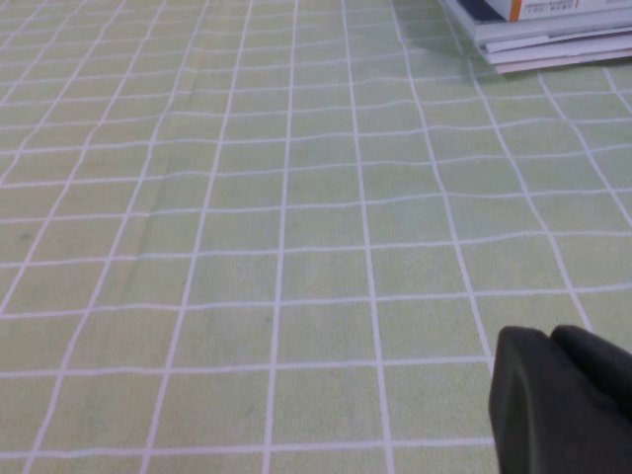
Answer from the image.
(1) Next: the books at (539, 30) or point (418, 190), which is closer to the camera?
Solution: Looks like point (418, 190).
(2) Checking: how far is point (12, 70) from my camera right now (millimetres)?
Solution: I'd estimate 571 millimetres.
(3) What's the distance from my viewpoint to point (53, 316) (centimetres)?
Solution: Maybe 31.9 centimetres.
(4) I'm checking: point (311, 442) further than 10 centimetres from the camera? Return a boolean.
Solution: true
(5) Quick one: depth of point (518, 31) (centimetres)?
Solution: About 42.9 centimetres from the camera.
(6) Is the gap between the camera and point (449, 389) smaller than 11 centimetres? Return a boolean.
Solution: false
